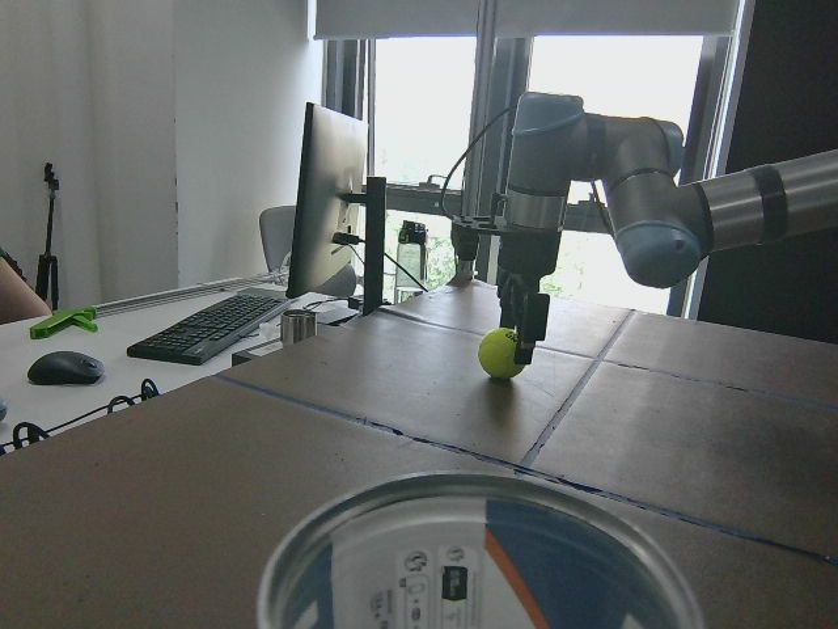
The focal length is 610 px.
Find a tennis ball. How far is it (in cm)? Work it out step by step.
Pixel: (495, 354)
Edges: (494, 330), (503, 378)
Span in the image = sqrt((503 - 494)^2 + (378 - 330)^2) = 49 px
True span: about 6.4 cm
Distance = focal length * true span / span in the image = 610 * 6.4 / 49 = 79.7 cm
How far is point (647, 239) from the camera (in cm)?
60.9
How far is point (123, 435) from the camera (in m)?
0.59
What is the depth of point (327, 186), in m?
1.09
